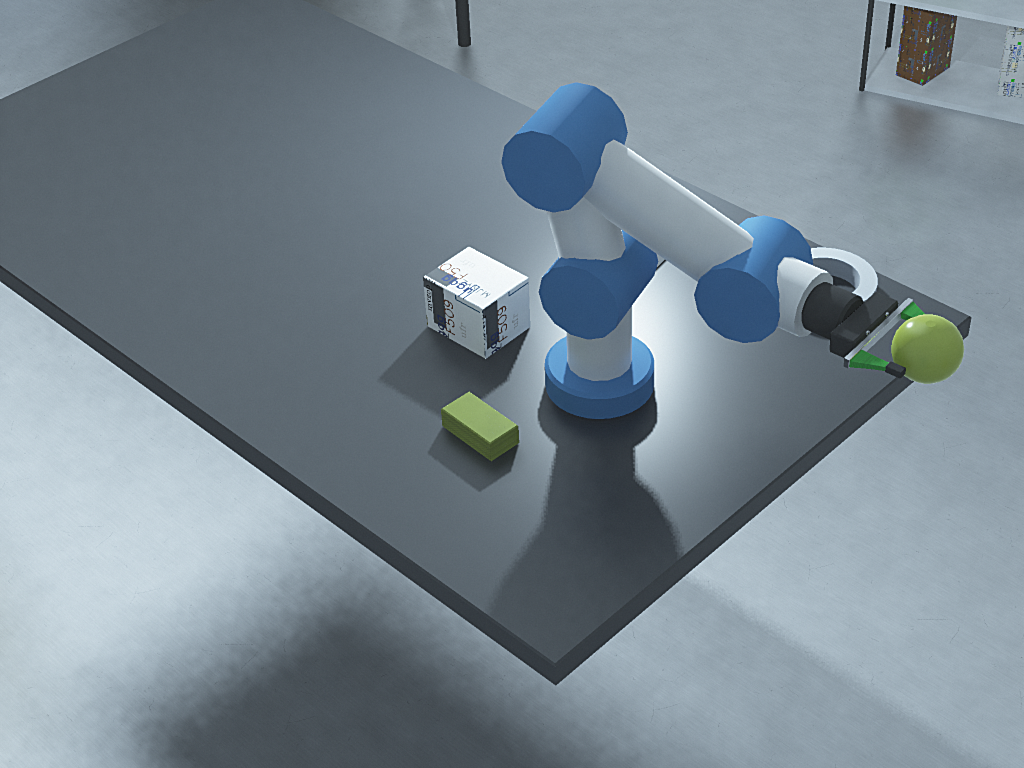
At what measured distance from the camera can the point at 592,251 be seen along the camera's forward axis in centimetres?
163.8

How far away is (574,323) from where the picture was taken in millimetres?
1681

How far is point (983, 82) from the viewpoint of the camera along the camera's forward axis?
336.0cm

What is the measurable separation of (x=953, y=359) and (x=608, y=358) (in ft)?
1.178

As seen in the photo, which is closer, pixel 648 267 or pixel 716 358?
pixel 648 267

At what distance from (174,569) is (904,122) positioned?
1703 mm

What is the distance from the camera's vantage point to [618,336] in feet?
5.602

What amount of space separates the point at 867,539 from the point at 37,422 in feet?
4.325

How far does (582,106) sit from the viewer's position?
5.212ft

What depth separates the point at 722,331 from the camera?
1.657 meters

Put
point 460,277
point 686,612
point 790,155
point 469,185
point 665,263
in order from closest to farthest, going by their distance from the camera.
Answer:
point 460,277 < point 665,263 < point 469,185 < point 686,612 < point 790,155

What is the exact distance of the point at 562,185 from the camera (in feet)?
5.181

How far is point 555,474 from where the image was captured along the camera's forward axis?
1.685m

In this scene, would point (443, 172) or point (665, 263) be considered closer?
point (665, 263)

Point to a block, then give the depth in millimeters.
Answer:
(480, 426), 1706 millimeters

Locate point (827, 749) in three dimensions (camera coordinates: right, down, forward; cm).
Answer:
(40.5, 47.0, 215.5)

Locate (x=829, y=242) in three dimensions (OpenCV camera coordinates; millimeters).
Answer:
(566, -252, 2991)

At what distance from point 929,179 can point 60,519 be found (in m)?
1.683
